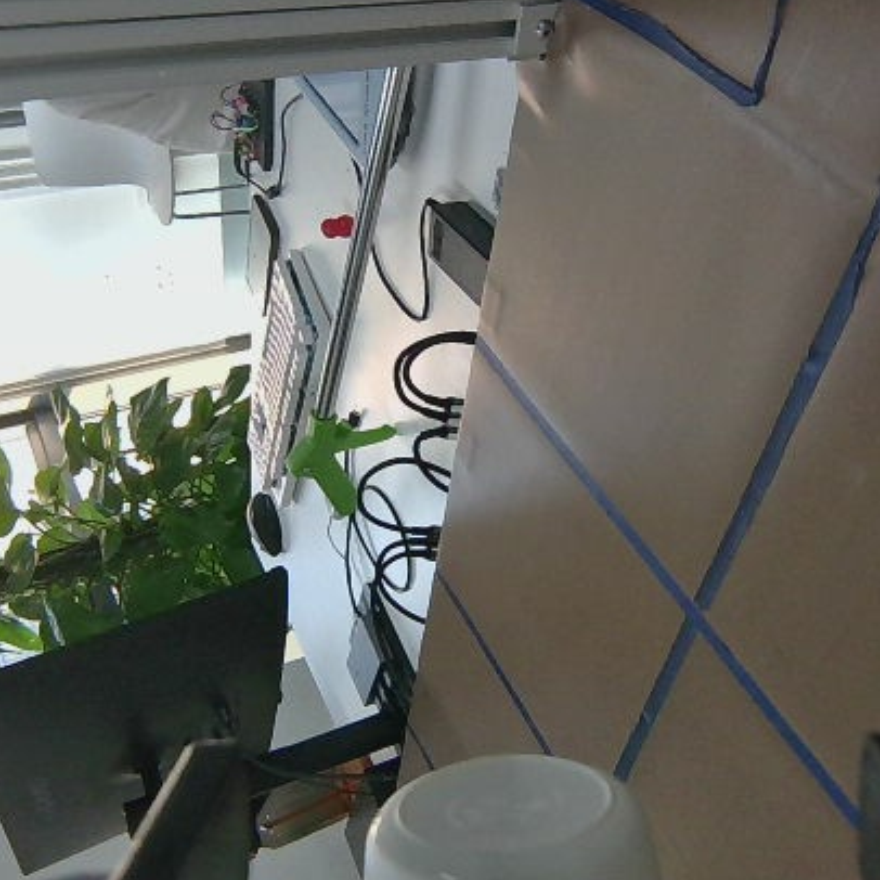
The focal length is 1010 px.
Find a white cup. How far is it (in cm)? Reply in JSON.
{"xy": [512, 839], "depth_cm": 19.3}
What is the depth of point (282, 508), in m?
1.480
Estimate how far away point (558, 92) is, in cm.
51.7
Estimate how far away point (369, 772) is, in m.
1.231
